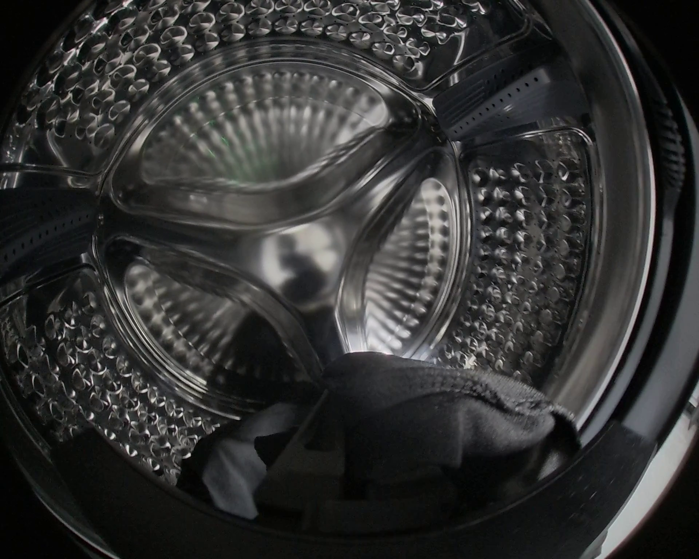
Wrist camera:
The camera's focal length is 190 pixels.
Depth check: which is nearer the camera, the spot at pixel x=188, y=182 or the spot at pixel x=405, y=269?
the spot at pixel x=188, y=182

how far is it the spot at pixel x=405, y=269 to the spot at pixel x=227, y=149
Best guess: 9.6in.

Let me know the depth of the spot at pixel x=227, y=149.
5.6in from the camera.

